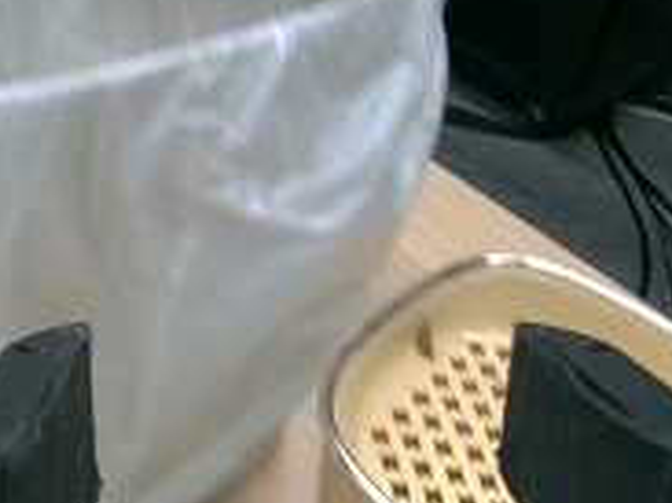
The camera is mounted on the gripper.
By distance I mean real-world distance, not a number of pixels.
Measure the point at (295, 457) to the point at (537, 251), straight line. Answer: I'd say 9.4 inches.
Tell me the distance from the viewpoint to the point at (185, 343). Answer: The point at (185, 343) sits about 8.8 inches away.
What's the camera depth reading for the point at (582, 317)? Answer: Approximately 12.7 inches.
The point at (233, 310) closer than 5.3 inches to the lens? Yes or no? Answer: No.
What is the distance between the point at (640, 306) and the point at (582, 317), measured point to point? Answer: I'd say 0.8 inches.
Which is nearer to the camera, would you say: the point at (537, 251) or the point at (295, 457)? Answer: The point at (295, 457) sits closer.
